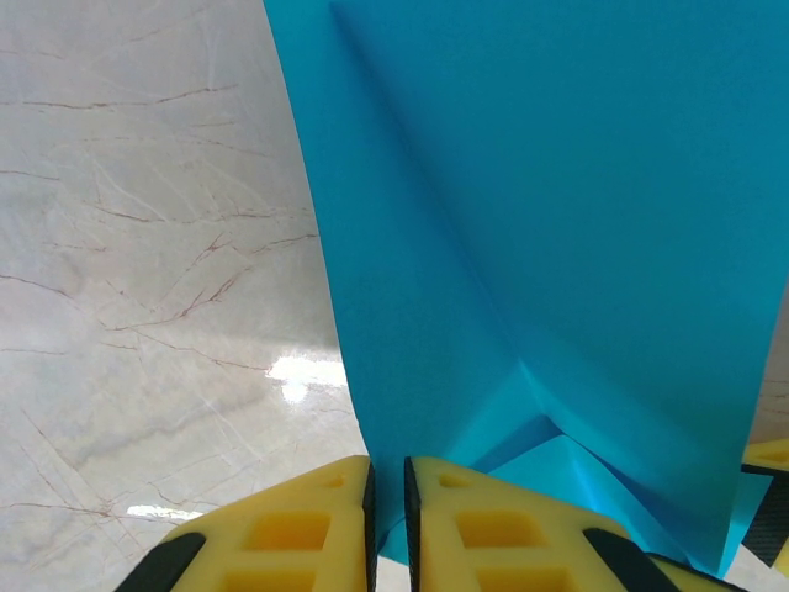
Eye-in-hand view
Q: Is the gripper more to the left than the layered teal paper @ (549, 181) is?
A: yes
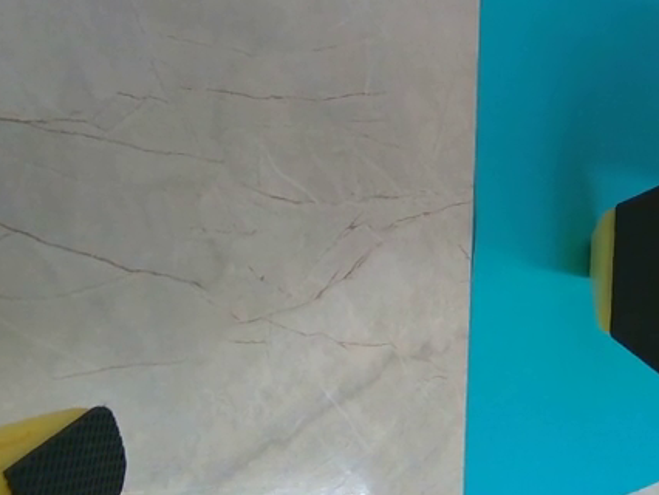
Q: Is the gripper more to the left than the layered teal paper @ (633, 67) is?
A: yes
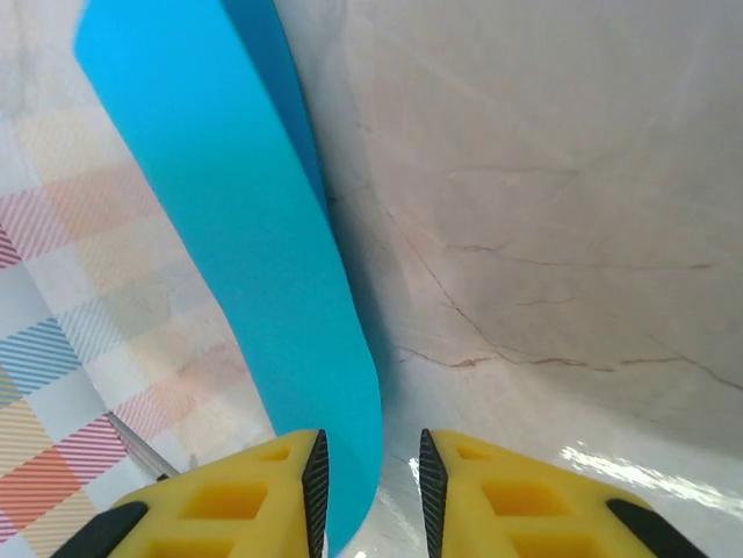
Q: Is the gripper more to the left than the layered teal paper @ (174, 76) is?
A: no
